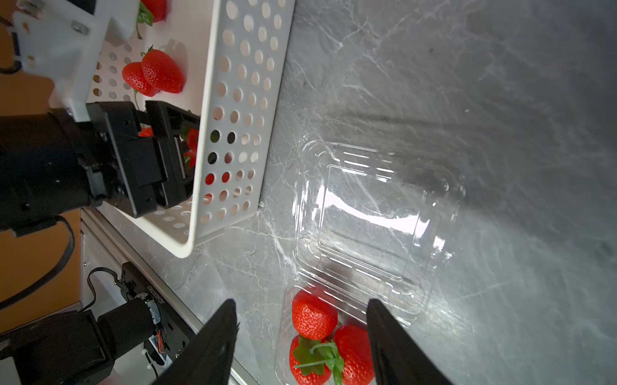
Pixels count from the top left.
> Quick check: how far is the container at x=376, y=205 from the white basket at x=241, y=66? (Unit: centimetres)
Just about 13.9 cm.
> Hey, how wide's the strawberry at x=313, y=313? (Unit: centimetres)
About 3.6 cm across.
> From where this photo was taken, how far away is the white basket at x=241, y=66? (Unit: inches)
Somewhere near 6.1 in.
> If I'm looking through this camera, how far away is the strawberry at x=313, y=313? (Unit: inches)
It's roughly 6.5 in from the lens.
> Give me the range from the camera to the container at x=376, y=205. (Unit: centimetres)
About 17.0 cm.
